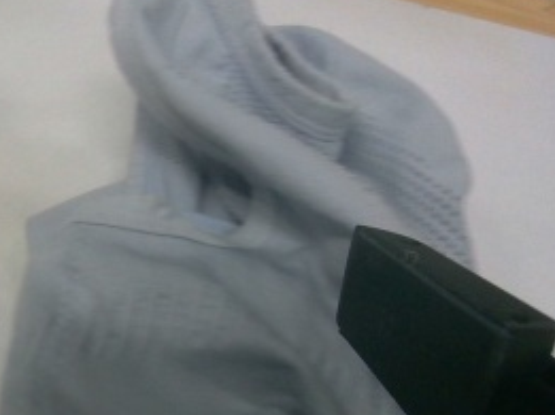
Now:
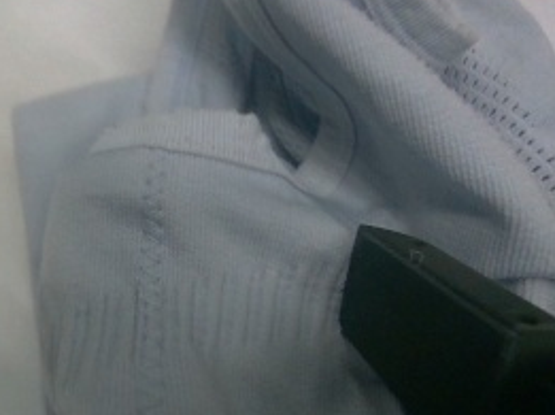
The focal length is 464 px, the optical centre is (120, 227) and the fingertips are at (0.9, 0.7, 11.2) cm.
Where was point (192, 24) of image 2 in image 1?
[153, 138]
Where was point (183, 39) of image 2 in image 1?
[148, 149]
